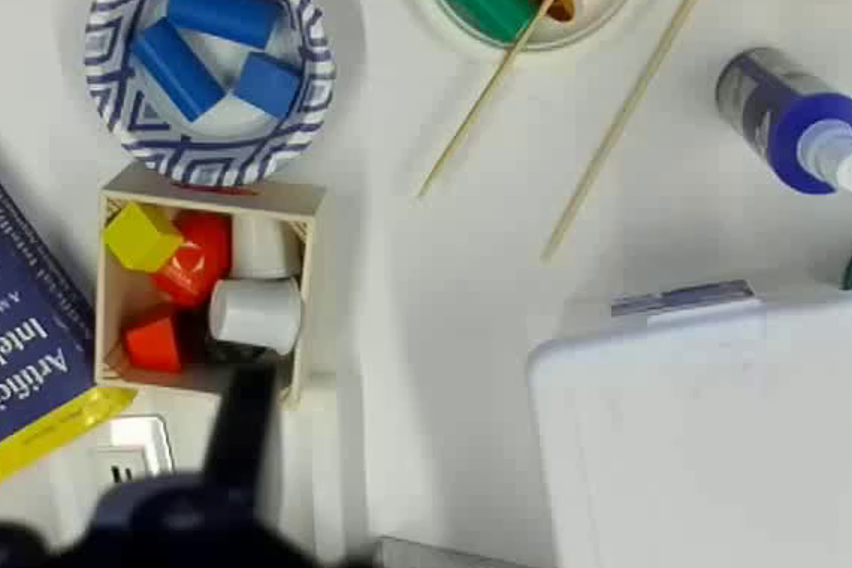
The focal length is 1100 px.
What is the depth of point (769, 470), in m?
0.621
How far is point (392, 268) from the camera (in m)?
0.734
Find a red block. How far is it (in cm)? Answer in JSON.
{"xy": [196, 260], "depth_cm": 69.4}
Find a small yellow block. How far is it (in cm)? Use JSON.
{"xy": [142, 235], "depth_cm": 66.7}
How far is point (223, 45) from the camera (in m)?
0.685
